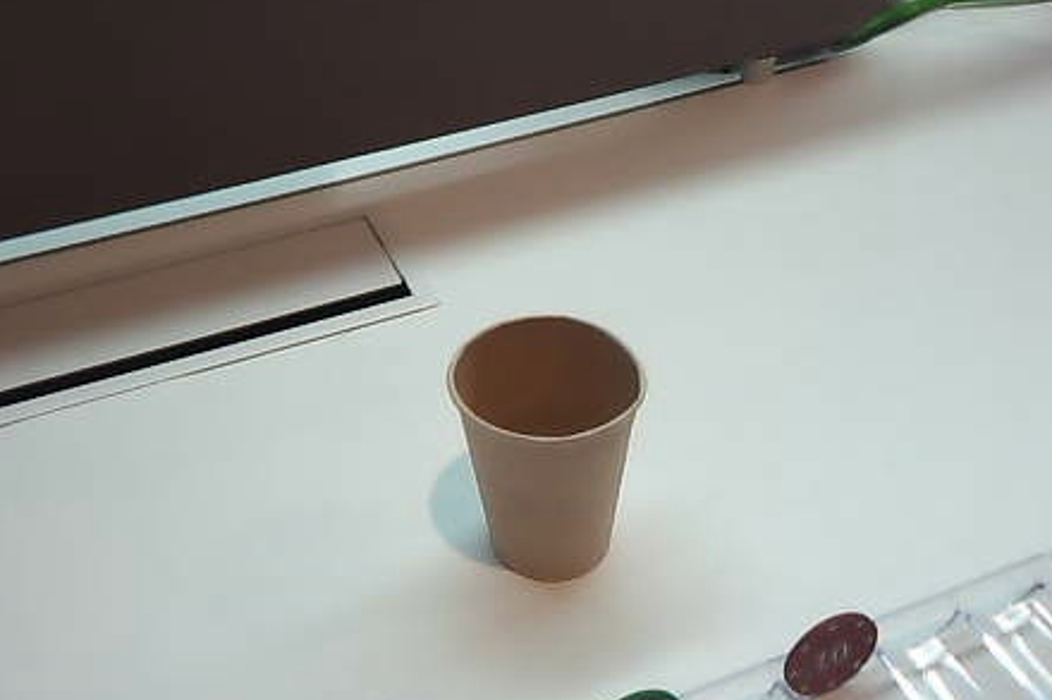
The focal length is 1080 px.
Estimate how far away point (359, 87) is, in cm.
66.1
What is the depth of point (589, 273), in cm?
62.1
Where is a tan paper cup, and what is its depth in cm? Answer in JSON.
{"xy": [548, 393], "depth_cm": 45.7}
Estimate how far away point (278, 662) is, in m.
0.429
